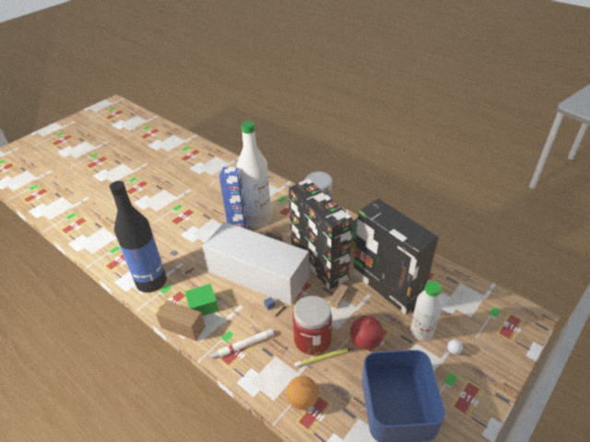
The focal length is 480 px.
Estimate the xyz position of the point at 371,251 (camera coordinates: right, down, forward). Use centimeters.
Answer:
(17.2, 6.9, 107.7)

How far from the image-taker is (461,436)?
88.7 centimetres

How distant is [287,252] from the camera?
3.649 ft

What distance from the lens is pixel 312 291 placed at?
114.7 cm

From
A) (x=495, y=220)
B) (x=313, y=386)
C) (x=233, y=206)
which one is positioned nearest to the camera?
(x=313, y=386)

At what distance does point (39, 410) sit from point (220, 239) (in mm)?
1064

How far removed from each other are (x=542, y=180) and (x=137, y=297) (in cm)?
218.0

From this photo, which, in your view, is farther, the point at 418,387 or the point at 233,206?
the point at 233,206

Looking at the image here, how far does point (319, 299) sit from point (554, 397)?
1.145 meters

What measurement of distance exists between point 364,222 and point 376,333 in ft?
0.775

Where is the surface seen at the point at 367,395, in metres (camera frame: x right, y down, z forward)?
(0.136, 0.327, 0.904)

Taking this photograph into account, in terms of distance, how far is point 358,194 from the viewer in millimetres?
2461

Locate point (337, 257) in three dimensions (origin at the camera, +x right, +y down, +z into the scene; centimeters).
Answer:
(9.7, 8.2, 108.7)

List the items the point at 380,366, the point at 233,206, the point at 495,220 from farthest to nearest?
the point at 495,220 → the point at 233,206 → the point at 380,366

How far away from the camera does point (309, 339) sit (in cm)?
97.6

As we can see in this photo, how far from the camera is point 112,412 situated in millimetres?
1649

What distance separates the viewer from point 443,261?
1203mm

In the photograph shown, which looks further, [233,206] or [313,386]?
[233,206]

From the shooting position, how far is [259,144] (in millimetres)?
2827

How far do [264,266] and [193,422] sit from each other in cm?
82.9

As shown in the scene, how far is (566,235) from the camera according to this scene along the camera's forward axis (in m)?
2.206

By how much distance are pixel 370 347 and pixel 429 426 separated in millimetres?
198
